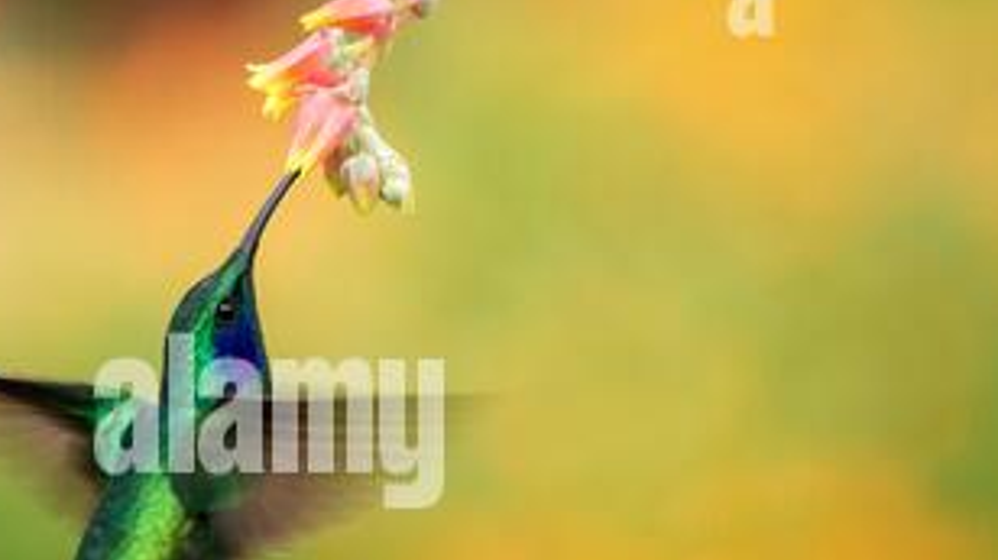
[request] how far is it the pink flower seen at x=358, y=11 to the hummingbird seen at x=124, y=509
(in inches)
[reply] Around 3.2 inches.
